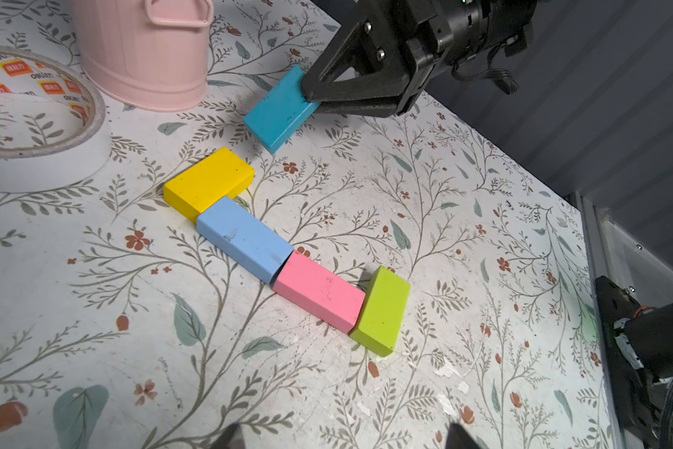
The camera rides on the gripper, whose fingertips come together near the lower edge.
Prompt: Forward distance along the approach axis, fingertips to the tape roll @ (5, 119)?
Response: Along the tool axis, the tape roll @ (5, 119) sits beyond the tool tip by 15.1 cm.

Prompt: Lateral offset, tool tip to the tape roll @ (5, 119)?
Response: Relative to the jaws, the side-to-side position of the tape roll @ (5, 119) is 21.5 cm left.

